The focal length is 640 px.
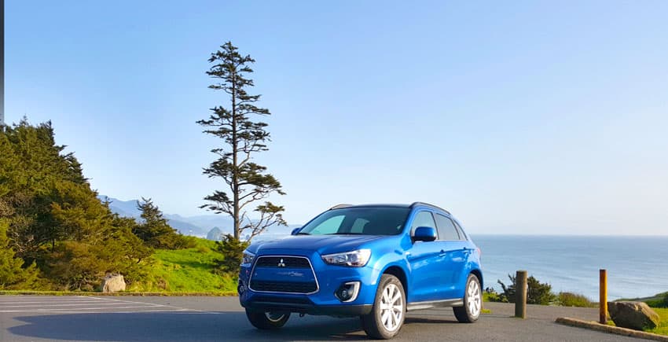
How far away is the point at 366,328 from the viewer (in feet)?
29.2

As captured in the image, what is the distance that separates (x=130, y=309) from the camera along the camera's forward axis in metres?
13.6

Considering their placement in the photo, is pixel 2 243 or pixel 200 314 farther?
pixel 2 243

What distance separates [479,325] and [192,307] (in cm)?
653

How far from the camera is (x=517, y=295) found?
549 inches

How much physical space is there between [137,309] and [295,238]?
590 centimetres

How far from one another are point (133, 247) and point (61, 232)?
136 inches

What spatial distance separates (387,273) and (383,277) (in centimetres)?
27

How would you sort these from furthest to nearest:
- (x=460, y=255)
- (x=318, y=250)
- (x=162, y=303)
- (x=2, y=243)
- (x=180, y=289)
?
(x=180, y=289)
(x=2, y=243)
(x=162, y=303)
(x=460, y=255)
(x=318, y=250)

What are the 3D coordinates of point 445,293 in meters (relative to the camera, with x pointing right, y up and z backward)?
(1.88, -2.07, -10.80)

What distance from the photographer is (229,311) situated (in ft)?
44.5

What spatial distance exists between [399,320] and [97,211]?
2538cm

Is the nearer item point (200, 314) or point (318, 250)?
point (318, 250)

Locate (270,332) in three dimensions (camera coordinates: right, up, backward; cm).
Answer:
(-95, -243, -962)

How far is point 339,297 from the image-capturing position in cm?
850

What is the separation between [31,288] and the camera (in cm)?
2756

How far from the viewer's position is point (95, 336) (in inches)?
354

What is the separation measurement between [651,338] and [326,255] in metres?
5.97

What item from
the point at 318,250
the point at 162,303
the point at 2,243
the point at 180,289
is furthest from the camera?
the point at 180,289

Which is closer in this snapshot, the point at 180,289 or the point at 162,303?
the point at 162,303

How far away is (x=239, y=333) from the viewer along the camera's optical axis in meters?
9.48

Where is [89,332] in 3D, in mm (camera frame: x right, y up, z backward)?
(-3587, -2368, -9406)

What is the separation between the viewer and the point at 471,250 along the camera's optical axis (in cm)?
1201
